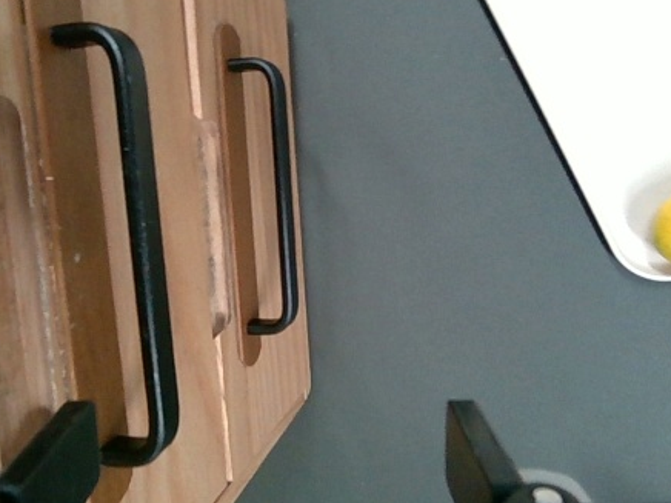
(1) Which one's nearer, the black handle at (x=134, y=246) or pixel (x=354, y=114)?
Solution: the black handle at (x=134, y=246)
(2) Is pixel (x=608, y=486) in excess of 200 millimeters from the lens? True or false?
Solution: true
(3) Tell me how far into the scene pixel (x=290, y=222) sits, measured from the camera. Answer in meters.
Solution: 0.352 meters
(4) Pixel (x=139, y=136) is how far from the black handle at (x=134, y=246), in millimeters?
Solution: 40 millimeters
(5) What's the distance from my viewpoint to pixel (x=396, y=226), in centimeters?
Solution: 47.0 centimeters
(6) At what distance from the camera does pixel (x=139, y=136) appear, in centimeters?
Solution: 20.5 centimeters
